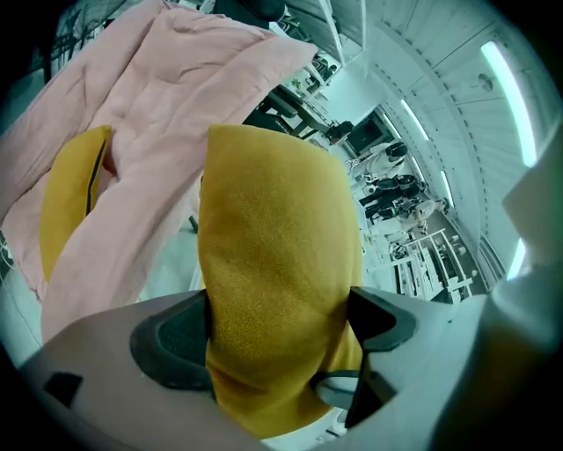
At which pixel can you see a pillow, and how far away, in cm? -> 272,292, 9.0 centimeters
